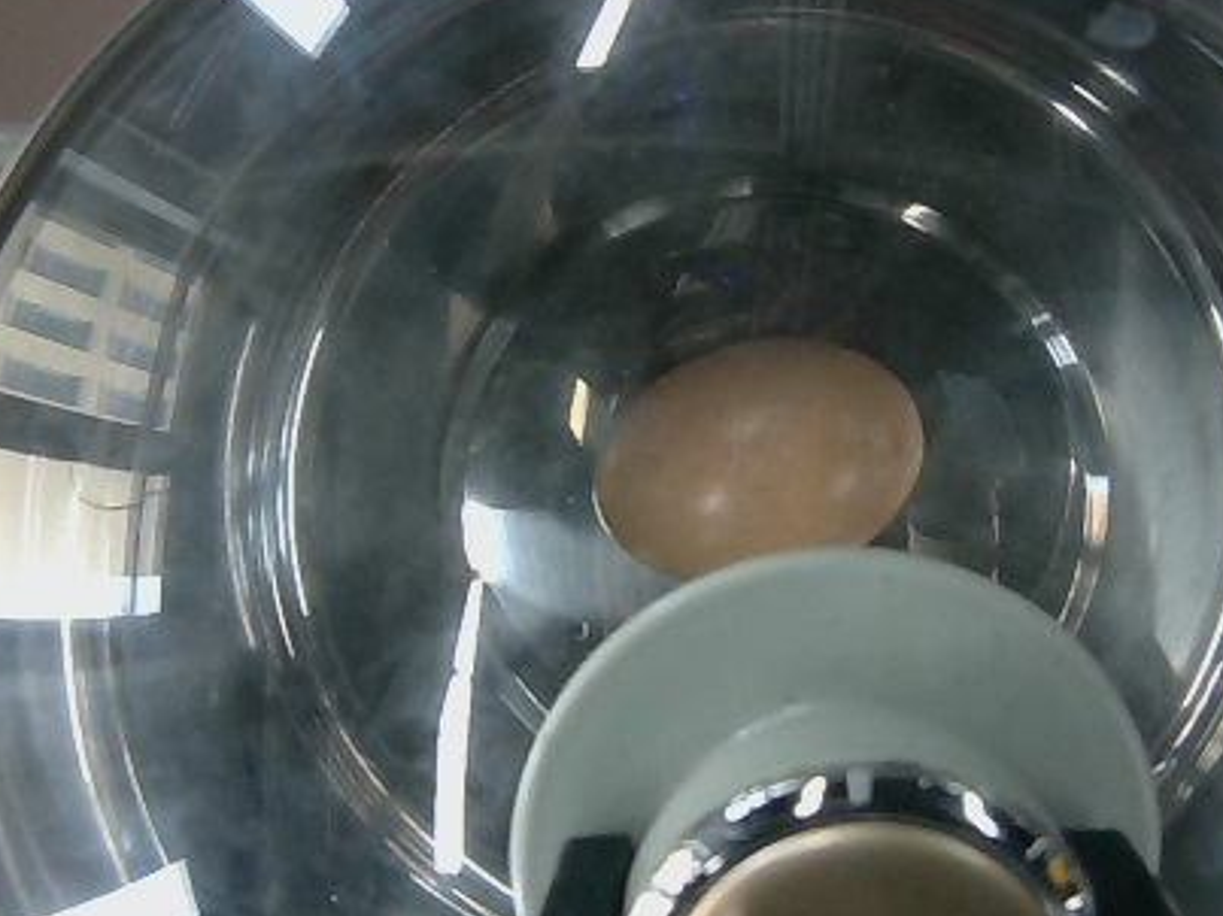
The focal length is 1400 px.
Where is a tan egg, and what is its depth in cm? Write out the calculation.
Pixel: (766, 447)
Edges: (596, 481), (918, 421)
Span in pixels = sqrt((918 - 596)^2 + (481 - 421)^2) = 328 px
Real span ≈ 6.1 cm
Depth = focal length * real span / span in pixels = 1400 * 6.1 / 328 = 26.0 cm
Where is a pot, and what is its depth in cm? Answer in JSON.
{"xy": [1197, 271], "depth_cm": 25.2}
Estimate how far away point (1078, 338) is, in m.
0.270
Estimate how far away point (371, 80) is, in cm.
19.7
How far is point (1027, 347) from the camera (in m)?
0.274
